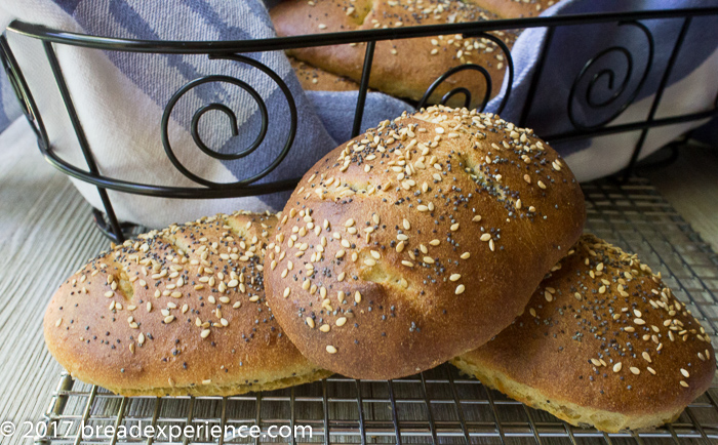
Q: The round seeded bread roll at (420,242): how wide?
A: 10.3 cm.
